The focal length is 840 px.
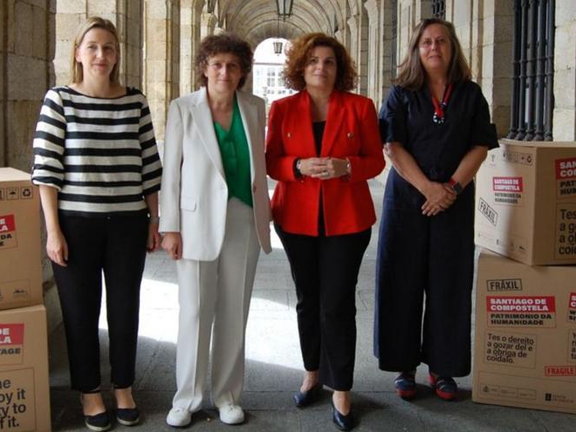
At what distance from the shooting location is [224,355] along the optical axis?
11.9ft

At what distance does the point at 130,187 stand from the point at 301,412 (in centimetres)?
128

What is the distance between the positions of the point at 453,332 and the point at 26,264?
194cm

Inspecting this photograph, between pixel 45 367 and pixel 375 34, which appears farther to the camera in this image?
pixel 375 34

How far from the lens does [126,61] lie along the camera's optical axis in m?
8.52

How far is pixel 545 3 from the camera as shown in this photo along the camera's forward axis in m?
7.86

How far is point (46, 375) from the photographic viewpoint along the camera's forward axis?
345 centimetres

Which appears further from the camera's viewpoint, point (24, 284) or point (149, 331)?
point (149, 331)

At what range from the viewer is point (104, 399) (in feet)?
12.8

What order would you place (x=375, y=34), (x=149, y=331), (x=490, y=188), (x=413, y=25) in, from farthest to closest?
(x=375, y=34)
(x=413, y=25)
(x=149, y=331)
(x=490, y=188)

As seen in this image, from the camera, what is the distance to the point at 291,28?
39.5m

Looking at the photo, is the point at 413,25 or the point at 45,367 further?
the point at 413,25

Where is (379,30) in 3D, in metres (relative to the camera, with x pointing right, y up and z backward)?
(1.77, 3.60, -16.37)

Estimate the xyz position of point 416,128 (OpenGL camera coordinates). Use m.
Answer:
(0.57, 0.39, -3.76)

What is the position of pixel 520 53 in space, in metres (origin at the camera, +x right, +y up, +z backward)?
(2.33, 1.63, -8.46)

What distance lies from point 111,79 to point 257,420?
5.24 ft

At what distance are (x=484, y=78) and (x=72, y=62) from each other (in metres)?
6.26

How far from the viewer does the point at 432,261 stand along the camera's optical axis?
3.85 meters

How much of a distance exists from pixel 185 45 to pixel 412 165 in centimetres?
1477

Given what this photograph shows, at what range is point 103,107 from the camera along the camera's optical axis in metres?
3.36

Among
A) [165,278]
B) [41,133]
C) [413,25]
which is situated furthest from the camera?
[413,25]

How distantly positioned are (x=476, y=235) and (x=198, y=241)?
150 centimetres

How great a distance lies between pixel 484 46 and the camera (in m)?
8.88
